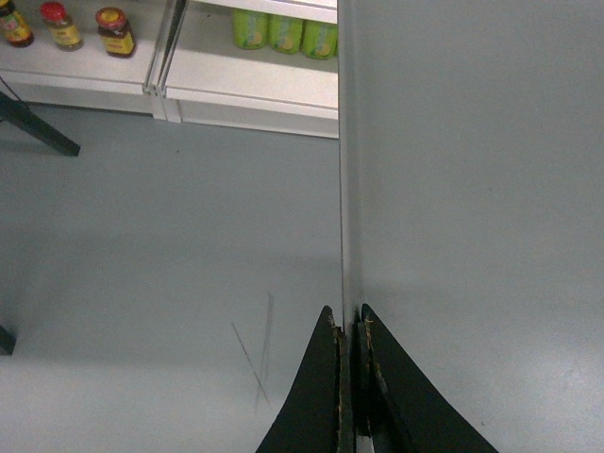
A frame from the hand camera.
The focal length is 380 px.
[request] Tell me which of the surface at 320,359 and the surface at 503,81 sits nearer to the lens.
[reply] surface at 320,359
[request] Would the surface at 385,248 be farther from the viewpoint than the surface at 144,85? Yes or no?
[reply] no
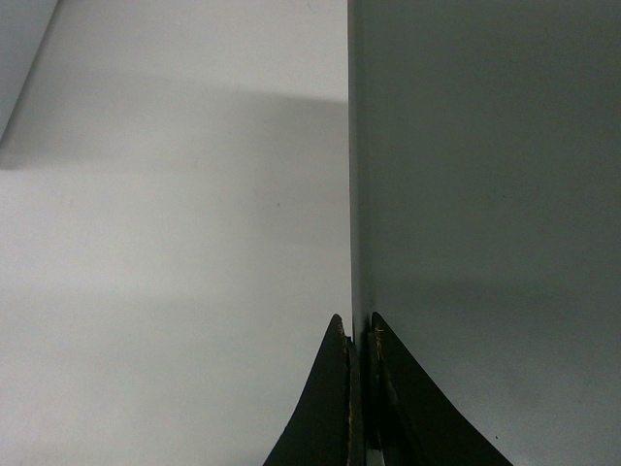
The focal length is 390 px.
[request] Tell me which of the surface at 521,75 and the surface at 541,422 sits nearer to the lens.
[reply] surface at 541,422
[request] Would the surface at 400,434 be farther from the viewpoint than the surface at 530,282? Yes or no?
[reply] no
